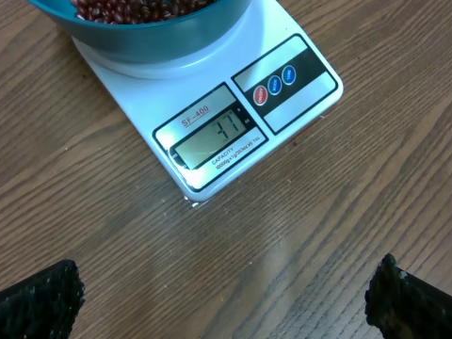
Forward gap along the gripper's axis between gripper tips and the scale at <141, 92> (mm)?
157 mm
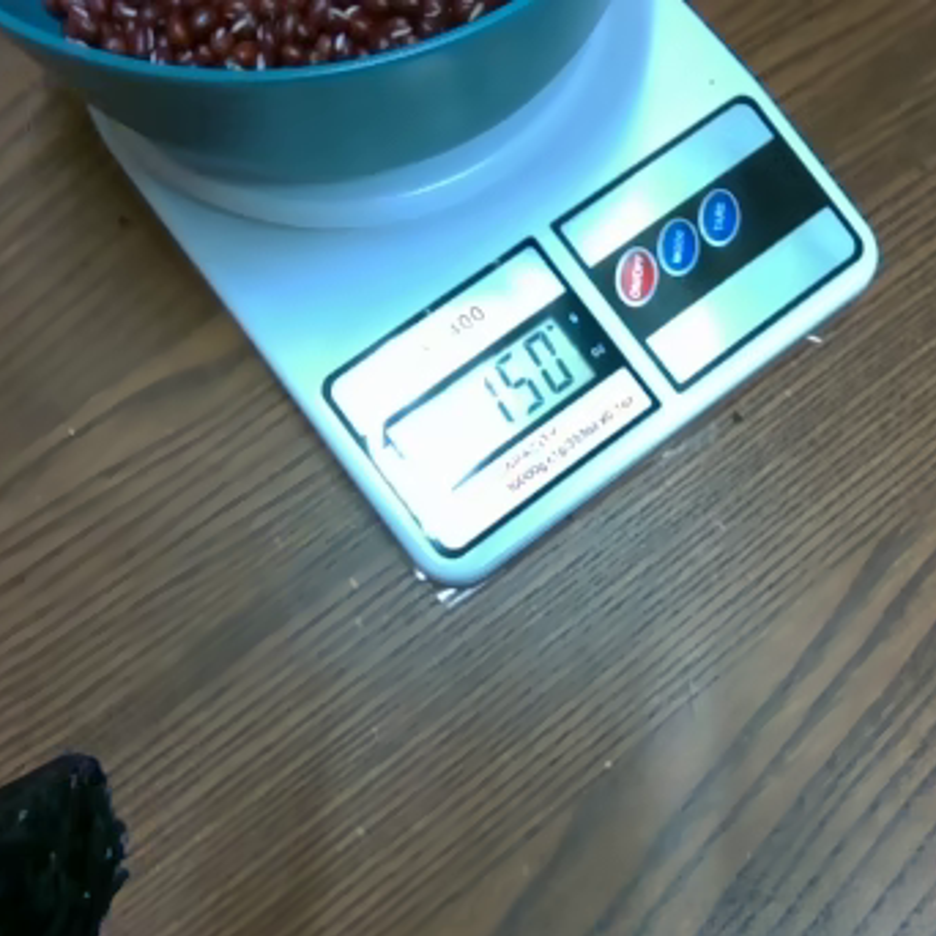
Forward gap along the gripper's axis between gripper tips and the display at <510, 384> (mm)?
145 mm
